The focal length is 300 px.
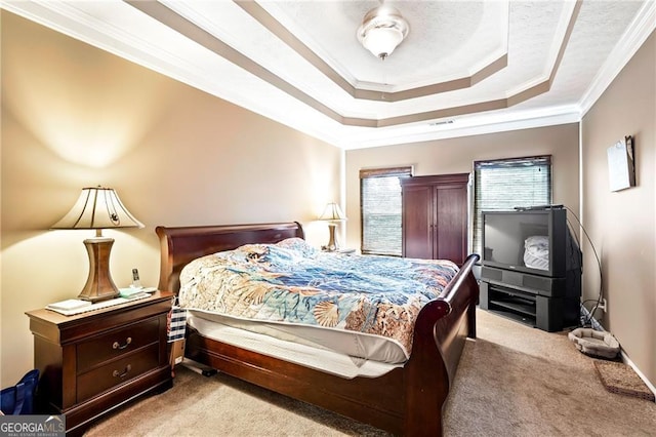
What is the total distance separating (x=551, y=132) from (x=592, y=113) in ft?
2.31

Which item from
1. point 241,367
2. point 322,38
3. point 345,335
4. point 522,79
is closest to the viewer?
point 345,335

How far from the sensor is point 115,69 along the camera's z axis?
92.7 inches

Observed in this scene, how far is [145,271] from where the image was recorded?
2.55m

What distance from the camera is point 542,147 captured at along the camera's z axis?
4223mm

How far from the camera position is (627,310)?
2.54 meters

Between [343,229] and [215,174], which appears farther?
[343,229]

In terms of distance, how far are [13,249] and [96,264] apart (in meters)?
0.44

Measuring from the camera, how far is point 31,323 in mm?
1825

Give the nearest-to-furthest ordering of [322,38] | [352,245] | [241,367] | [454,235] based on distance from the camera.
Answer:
1. [241,367]
2. [322,38]
3. [454,235]
4. [352,245]

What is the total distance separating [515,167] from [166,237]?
4.58 metres

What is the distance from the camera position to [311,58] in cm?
308

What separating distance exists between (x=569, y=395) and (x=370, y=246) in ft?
11.9

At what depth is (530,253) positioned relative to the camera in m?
3.60

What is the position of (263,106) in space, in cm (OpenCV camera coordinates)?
(-79, -139, 376)

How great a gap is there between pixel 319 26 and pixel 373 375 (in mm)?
2801

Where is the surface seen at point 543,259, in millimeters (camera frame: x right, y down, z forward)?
(2475, 464, 3473)

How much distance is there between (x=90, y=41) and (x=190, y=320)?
88.0 inches

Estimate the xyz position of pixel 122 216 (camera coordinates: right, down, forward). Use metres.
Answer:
(-1.42, -0.01, 2.09)

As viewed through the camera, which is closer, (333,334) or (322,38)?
(333,334)

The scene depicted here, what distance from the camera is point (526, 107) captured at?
393 cm

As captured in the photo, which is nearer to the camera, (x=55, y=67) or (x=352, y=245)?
(x=55, y=67)

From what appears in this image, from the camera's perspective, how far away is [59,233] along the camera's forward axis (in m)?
2.05
